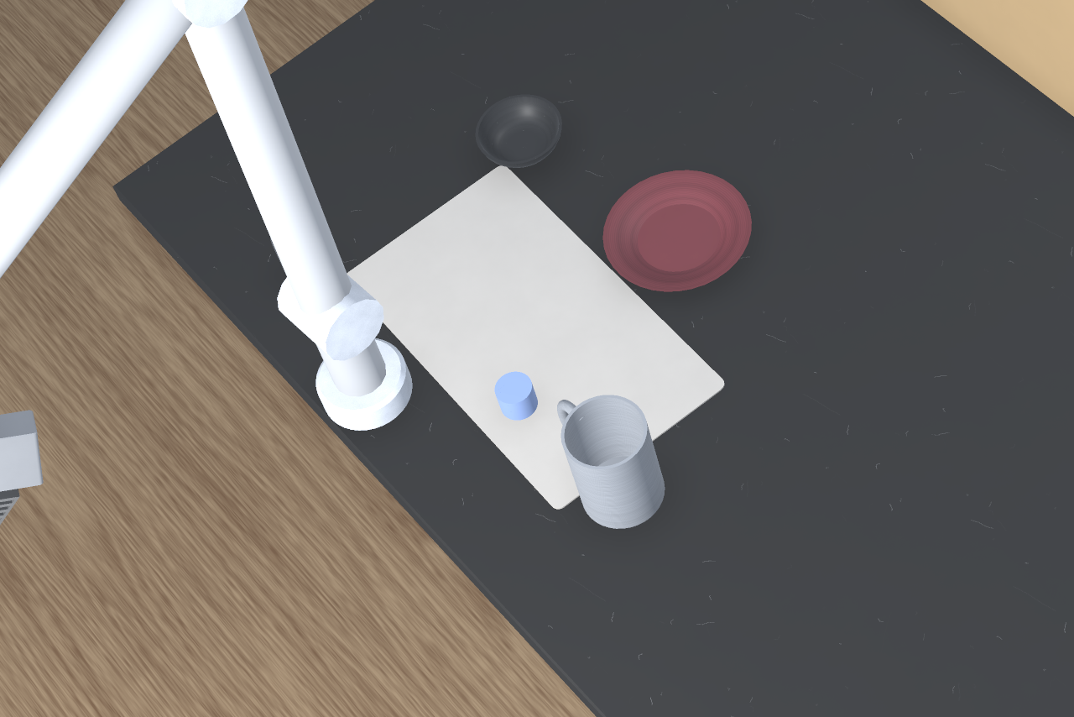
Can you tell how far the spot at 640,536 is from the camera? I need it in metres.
Roughly 2.39 m

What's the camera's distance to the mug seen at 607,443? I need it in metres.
Roughly 2.41 m

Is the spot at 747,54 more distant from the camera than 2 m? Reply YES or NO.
YES

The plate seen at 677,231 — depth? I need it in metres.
Roughly 2.56 m

